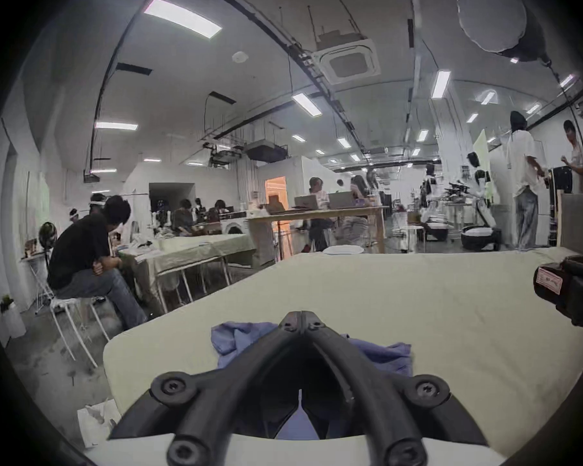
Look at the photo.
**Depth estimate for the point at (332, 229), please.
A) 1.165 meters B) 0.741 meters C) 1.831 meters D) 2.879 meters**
D

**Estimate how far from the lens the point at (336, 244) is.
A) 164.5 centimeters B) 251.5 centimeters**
B

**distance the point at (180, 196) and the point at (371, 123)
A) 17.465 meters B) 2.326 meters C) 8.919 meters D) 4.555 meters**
C

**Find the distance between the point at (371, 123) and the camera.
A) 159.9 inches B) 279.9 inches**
B

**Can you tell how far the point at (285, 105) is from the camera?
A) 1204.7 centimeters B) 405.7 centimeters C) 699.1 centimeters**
B

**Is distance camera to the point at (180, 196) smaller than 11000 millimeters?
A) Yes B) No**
A

